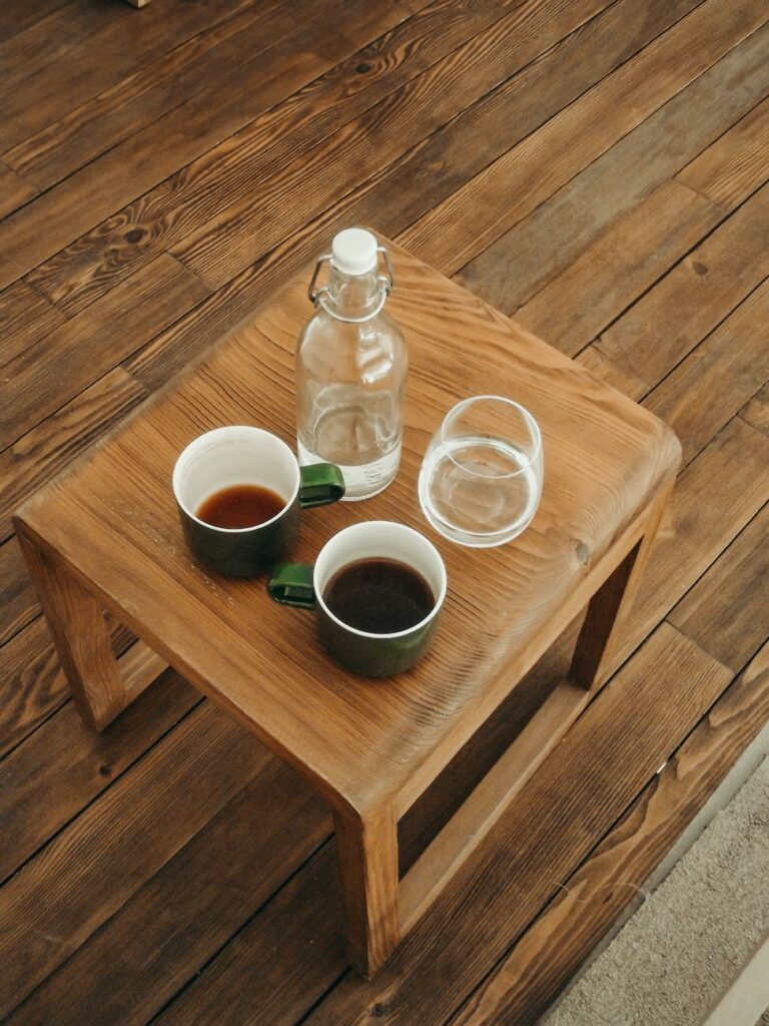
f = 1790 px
Between the table leg at [614, 606] and the point at [429, 751], the one lying at greater depth is the table leg at [614, 606].
Along the camera's viewing axis, the wire bail clasp is 1.094 meters out.
The picture puts the small wooden side table at a depth of 1.132 meters.
The distance from the camera to the clear glass bottle at [351, 370] is 1.143 meters.
The distance between the lens and the glass tumbler is 1.200 meters.
When the point at [165, 613] and the point at [366, 135] are compared by camera distance, the farther is the point at [366, 135].
The clear glass bottle at [351, 370] lies at a distance from the small wooden side table at [281, 648] of about 0.183 meters.
